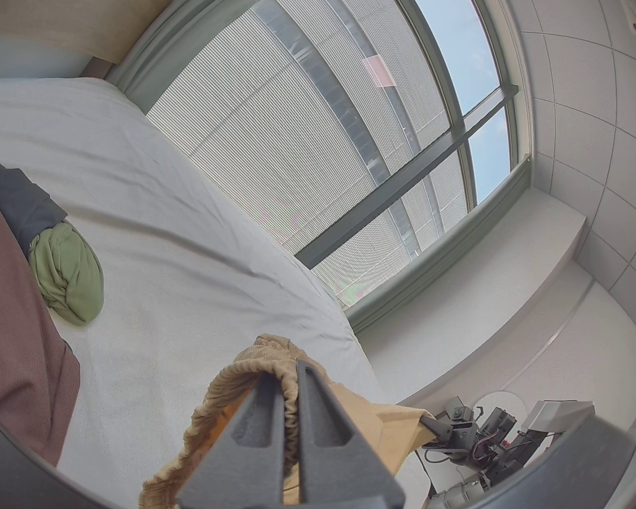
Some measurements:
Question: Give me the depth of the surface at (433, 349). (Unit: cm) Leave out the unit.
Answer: 172.2

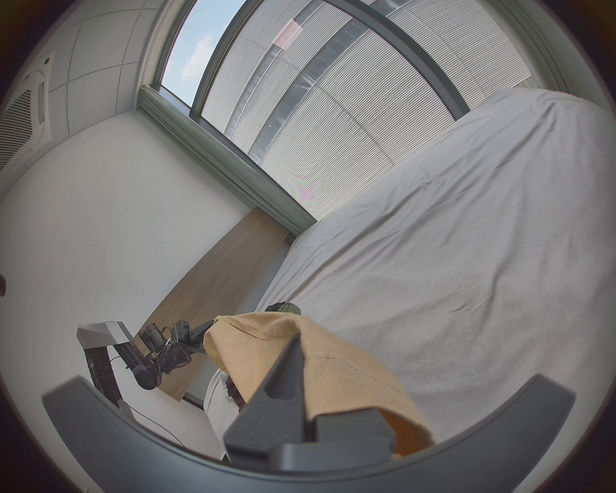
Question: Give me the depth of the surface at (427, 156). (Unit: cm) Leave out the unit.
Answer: 61.6

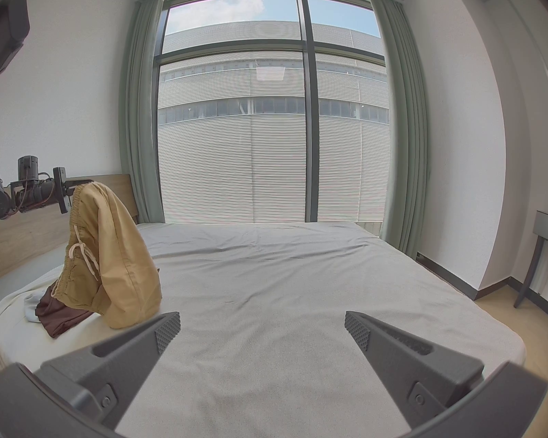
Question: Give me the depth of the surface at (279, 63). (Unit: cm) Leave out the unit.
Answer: 130.8

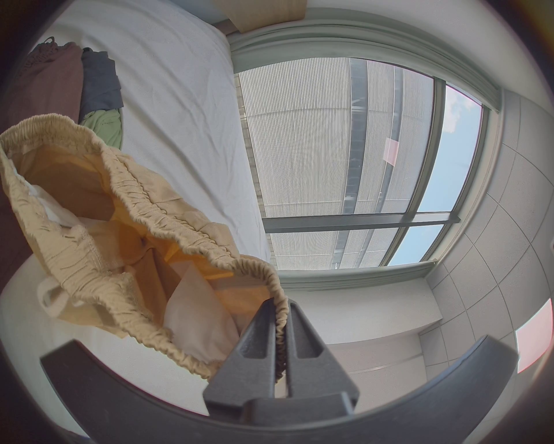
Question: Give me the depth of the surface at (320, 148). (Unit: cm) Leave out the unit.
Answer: 107.0

